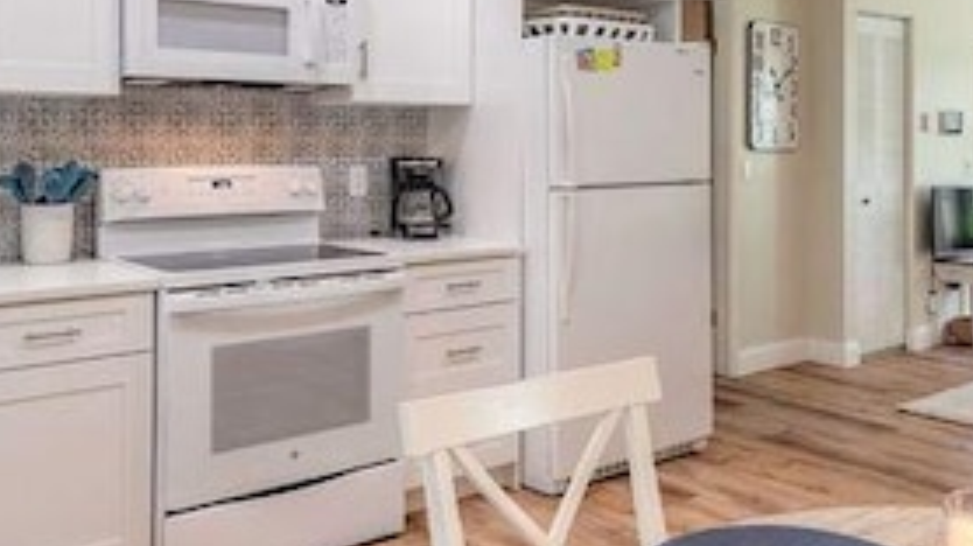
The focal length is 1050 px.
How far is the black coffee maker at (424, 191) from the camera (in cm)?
399.0
